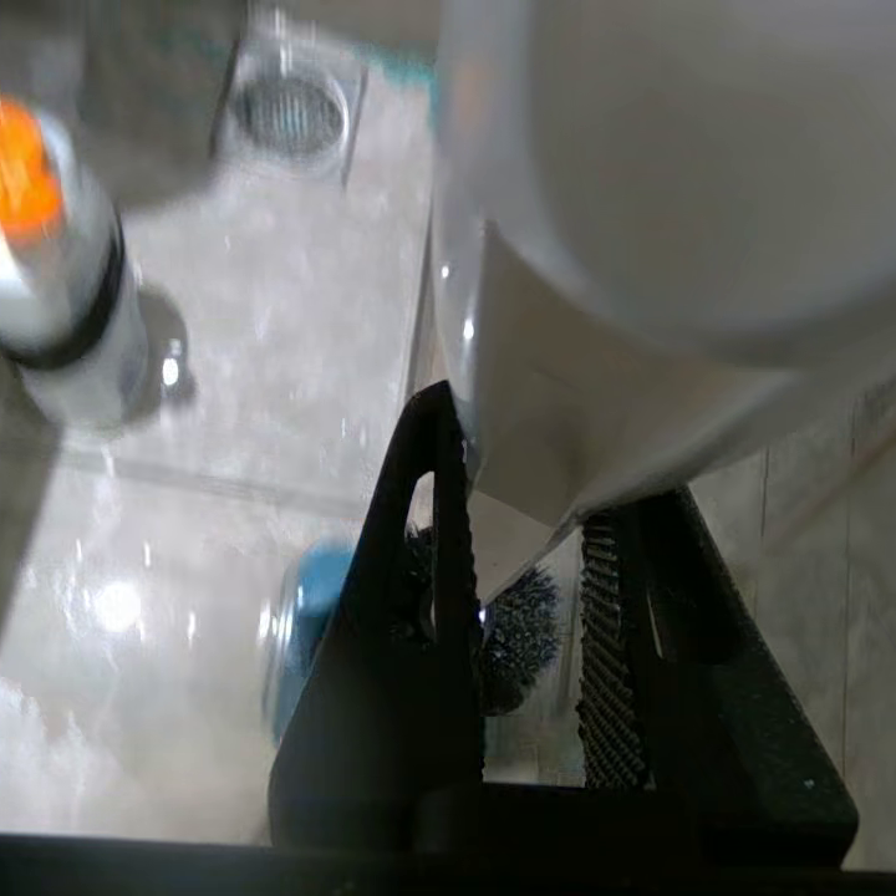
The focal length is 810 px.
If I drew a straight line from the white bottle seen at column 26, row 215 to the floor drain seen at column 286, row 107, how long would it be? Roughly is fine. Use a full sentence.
The distance of the white bottle seen at column 26, row 215 from the floor drain seen at column 286, row 107 is about 38 cm.
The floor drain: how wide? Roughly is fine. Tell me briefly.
The floor drain measures 8 cm across.
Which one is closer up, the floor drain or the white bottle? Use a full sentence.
Measured from the camera, the closer of the floor drain and the white bottle is the white bottle.
